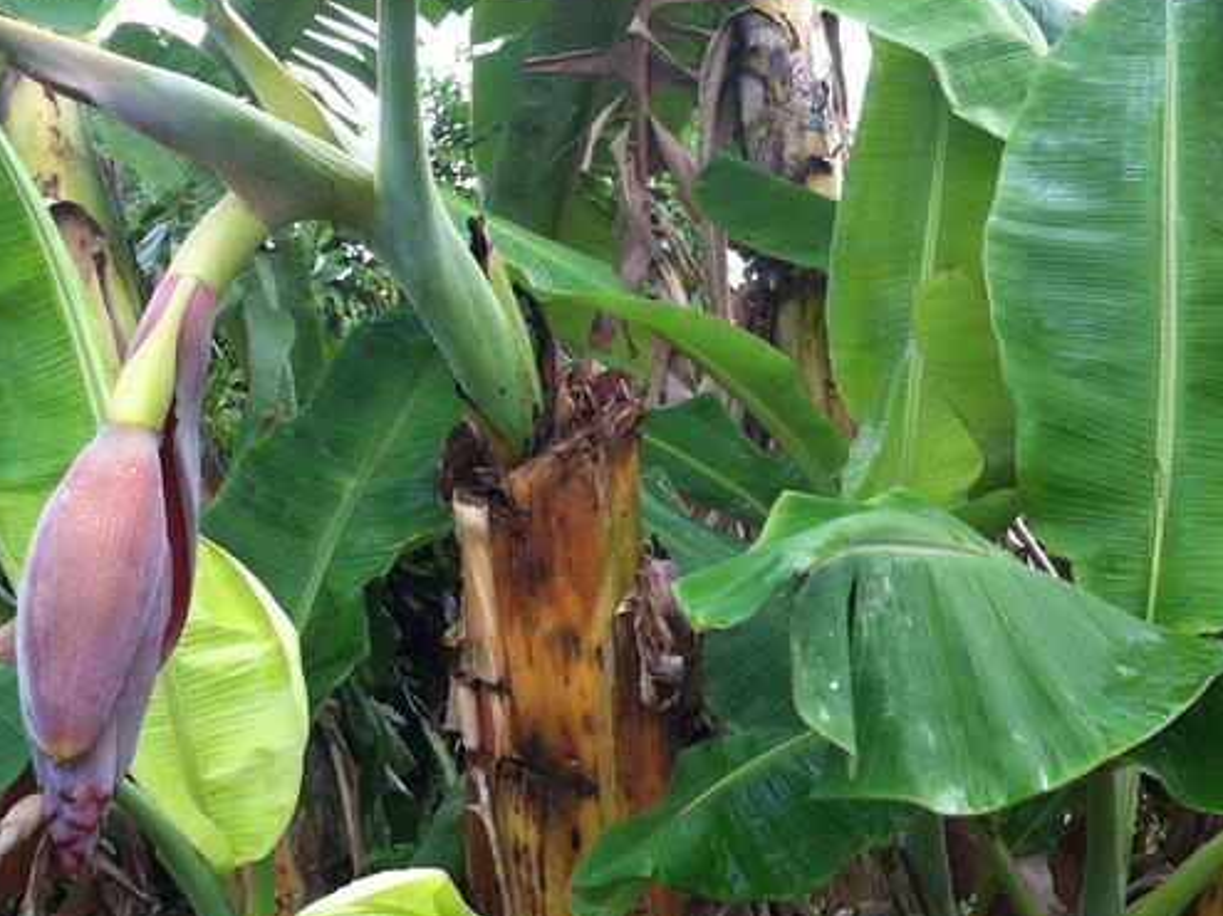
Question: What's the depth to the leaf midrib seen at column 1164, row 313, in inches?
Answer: About 56.9 inches.

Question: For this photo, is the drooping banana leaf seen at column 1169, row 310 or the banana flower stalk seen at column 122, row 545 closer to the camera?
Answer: Looks like the banana flower stalk.

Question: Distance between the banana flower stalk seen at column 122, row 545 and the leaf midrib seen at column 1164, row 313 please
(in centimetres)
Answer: My estimate is 80.6 centimetres.

